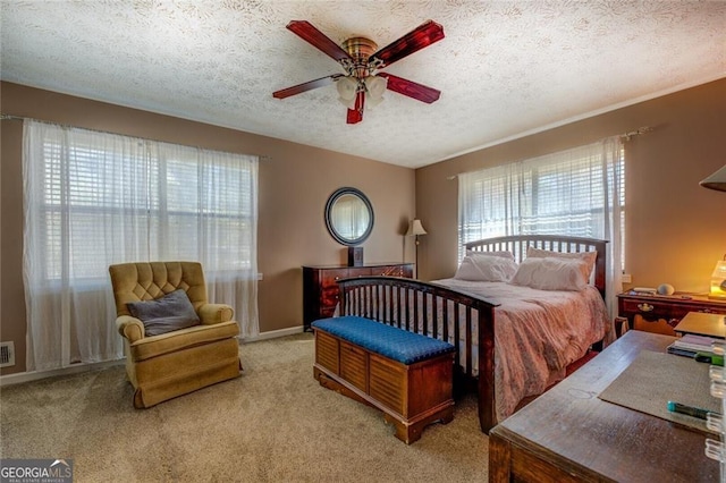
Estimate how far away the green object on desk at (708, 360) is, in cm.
111.6
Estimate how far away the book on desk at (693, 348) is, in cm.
123.1
